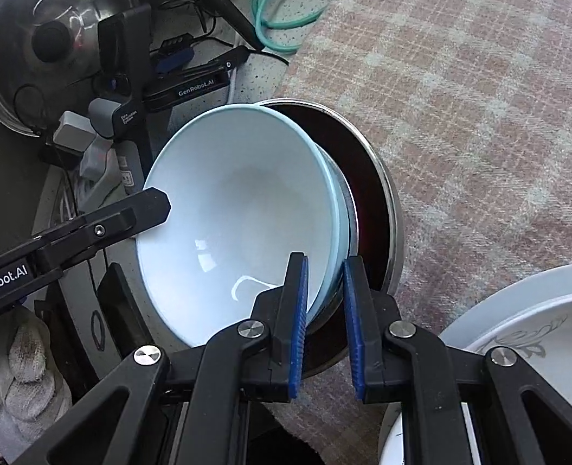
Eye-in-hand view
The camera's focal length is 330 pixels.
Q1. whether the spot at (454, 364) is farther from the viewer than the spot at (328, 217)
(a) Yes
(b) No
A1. b

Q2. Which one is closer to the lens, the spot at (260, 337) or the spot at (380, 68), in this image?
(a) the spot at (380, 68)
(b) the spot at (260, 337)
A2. b

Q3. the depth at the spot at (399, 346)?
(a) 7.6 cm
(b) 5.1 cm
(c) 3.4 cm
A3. a

